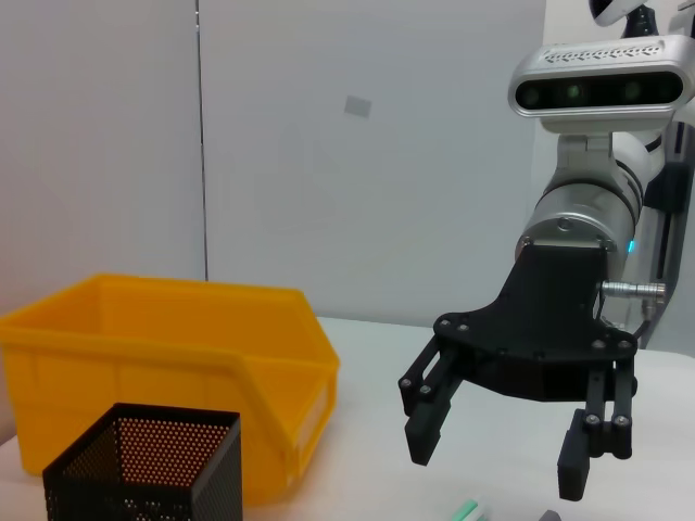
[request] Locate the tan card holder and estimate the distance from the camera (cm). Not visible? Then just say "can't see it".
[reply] can't see it
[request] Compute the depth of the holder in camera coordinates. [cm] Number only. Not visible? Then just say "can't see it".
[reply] 36.8
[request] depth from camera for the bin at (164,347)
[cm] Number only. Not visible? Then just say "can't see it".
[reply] 41.4
